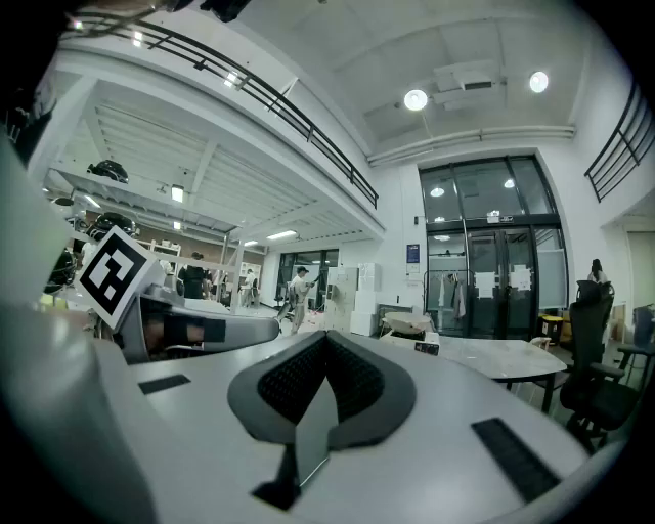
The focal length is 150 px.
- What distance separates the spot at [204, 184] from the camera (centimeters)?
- 219.9 centimeters
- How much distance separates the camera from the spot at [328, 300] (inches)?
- 148.4 inches
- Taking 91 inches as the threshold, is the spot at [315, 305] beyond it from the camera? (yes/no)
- yes
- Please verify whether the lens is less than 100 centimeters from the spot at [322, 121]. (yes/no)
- no
